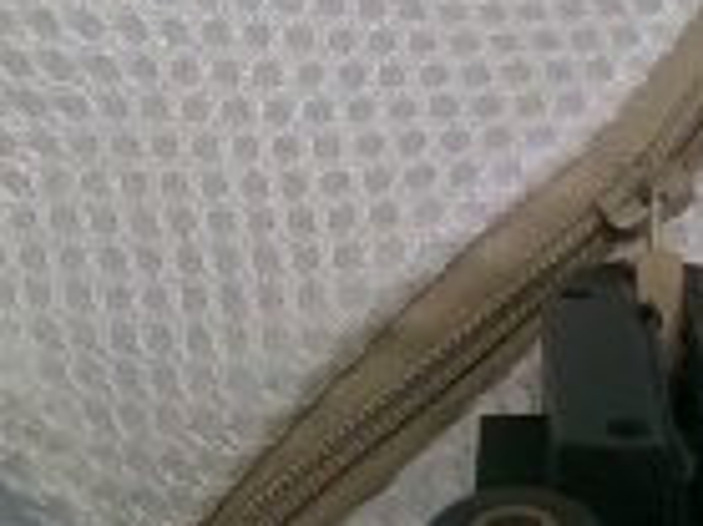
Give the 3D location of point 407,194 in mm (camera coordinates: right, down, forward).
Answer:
(7, -8, 134)

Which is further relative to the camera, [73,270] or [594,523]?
[73,270]

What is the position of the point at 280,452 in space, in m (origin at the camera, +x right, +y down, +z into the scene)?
(-0.007, 0.021, 0.124)

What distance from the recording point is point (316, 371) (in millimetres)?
126

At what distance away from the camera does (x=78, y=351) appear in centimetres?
13.6

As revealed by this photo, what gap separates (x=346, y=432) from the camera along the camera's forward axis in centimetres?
12.5

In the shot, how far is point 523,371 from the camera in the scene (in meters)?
0.13

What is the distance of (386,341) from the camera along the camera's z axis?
0.13 m

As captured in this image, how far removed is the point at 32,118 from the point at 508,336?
64mm

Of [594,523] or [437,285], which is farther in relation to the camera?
[437,285]

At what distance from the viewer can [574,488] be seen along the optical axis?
7.9 centimetres

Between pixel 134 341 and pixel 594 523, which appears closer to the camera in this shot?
pixel 594 523

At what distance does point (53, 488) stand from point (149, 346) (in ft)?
0.06

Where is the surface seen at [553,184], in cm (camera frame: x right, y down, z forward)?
(2.6, -1.0, 13.8)

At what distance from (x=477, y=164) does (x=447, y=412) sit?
3.1 cm

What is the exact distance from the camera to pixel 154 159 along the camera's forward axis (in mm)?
143

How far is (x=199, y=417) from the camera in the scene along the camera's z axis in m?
0.12

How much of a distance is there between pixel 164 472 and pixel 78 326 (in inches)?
1.01

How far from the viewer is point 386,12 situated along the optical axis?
0.15 m

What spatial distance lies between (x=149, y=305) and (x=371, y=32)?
0.04 meters
